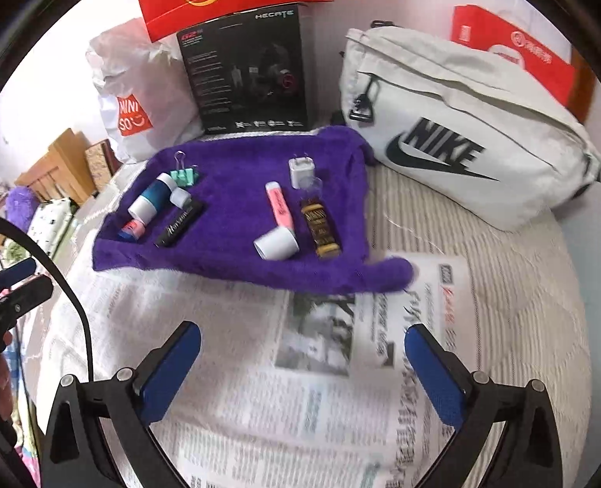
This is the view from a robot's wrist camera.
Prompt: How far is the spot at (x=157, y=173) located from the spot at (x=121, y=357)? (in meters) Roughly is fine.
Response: 0.28

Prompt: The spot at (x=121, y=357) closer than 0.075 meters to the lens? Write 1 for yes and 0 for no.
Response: 0

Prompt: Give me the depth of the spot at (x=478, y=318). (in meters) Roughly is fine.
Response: 0.18

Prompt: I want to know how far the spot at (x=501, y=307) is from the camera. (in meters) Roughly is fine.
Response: 0.18

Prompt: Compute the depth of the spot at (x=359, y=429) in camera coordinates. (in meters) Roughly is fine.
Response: 0.14

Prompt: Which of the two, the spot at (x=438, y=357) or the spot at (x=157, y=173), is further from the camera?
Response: spot at (x=157, y=173)

